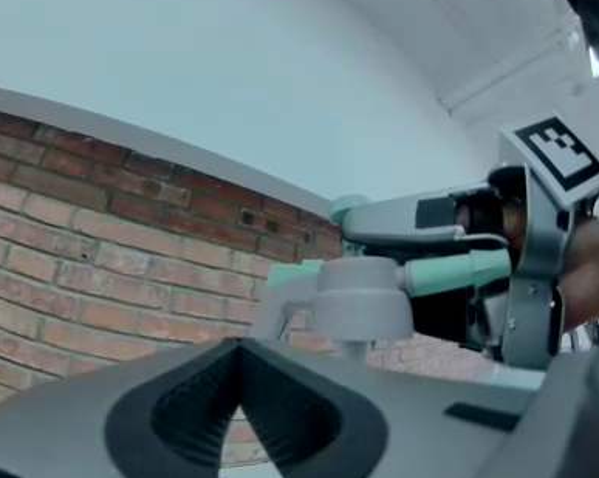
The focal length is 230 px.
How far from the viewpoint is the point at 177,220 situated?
1.518ft

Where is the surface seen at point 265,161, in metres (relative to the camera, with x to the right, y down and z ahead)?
(-0.067, -0.162, 0.466)

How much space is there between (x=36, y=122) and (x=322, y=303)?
2.231 ft

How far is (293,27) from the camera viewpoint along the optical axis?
2.231ft

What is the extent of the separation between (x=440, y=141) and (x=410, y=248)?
145.9 cm

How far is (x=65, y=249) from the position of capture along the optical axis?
0.308 m

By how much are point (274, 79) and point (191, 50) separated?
228mm

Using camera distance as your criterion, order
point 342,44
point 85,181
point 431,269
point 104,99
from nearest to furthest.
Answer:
point 431,269 < point 104,99 < point 85,181 < point 342,44

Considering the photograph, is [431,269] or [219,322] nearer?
[431,269]

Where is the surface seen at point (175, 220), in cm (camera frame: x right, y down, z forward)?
(-27.0, -4.0, 46.1)

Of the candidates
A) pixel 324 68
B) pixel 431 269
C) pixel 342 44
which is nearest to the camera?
pixel 431 269

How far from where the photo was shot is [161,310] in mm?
408

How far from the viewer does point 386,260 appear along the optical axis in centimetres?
14.9

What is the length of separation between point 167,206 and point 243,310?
0.296 metres

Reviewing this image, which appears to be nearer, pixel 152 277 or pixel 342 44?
pixel 152 277

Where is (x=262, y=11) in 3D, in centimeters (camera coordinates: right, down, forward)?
(-8.3, -79.5, 60.5)

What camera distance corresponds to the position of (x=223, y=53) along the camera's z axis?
461 mm

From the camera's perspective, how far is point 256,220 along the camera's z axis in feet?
1.923

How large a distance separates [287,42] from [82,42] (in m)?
0.602

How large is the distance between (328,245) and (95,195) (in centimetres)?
63.4

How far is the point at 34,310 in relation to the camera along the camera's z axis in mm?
250

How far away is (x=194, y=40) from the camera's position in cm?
41.7

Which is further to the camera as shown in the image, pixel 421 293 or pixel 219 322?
pixel 219 322
